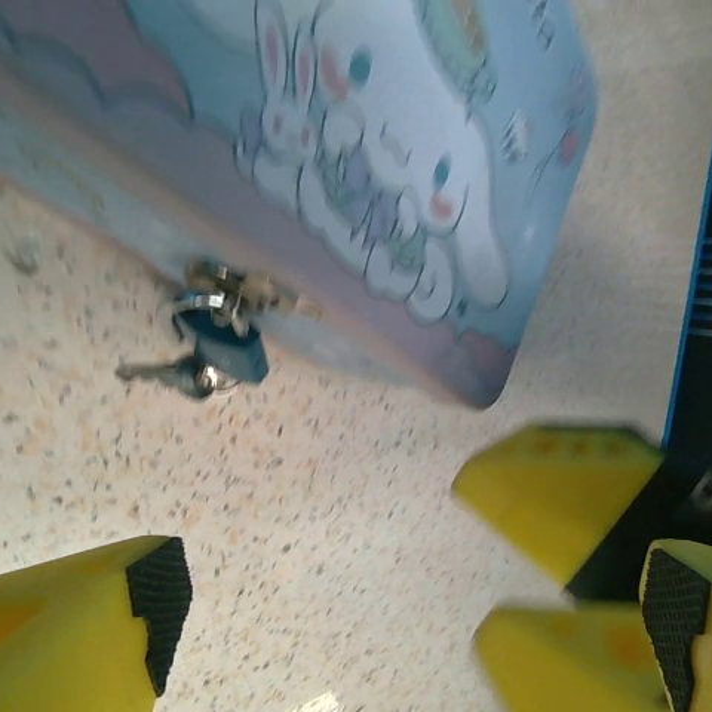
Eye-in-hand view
Q1. The padlock near (x=229, y=349) closer than 57 mm to the fingertips? (Y/N)
A1. N

Q2. How far must I push the gripper forward so the fingertips line up with the key near (x=153, y=373)?
A2. 82 mm

Q3. Where's the key near (x=153, y=373) relative to the claw, left or right?
A3. left

